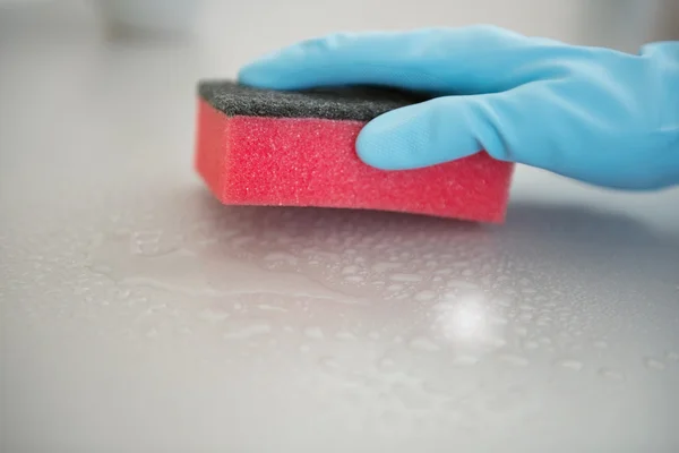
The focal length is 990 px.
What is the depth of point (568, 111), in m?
0.32
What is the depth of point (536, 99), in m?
0.33
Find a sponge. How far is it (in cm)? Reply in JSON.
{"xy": [327, 155], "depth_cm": 32.5}
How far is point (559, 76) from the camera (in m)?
0.33
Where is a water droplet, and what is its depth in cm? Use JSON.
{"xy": [249, 331], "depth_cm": 26.9}
